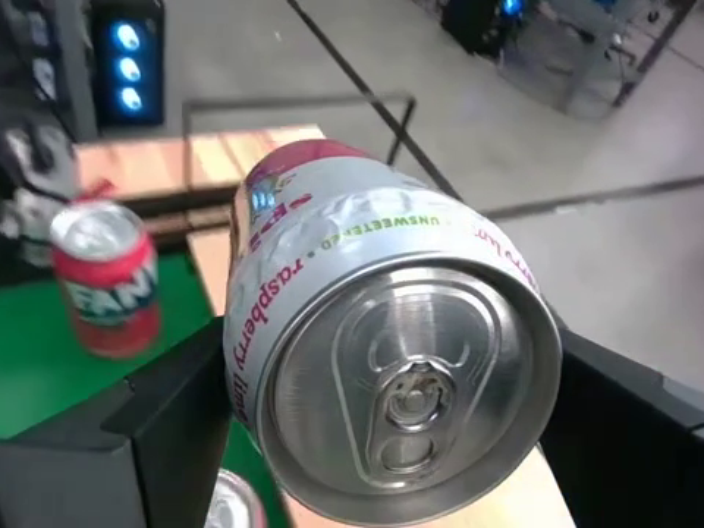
**the depth at the pale wood shelf seen at (191, 159)?**
0.566 m

**the depth at the spot at pixel (59, 257)?**
0.304 m

**the depth at the spot at pixel (302, 282)?**
0.075 m

